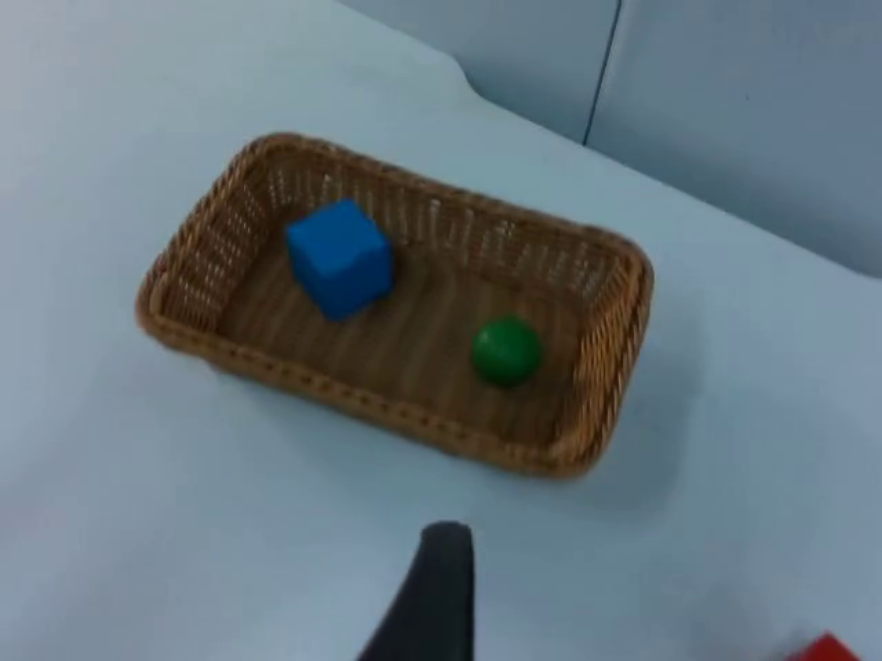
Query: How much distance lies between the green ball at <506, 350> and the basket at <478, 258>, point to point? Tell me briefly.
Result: Roughly 4.0 inches.
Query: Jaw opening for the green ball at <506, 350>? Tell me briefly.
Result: 1.7 inches
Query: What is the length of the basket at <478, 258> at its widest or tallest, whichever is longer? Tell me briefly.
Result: 11.9 inches.
